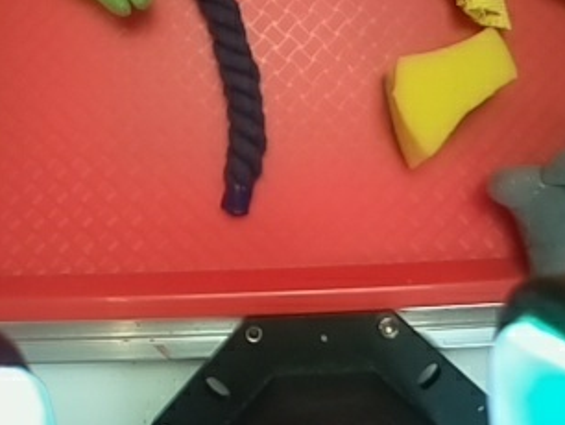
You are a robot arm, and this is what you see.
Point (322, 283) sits 28 cm from the camera.
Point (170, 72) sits 28 cm from the camera.
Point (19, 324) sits 29 cm from the camera.
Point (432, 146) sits 27 cm from the camera.
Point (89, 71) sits 28 cm from the camera.
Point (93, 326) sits 29 cm from the camera.
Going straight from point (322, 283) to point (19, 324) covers 14 cm.
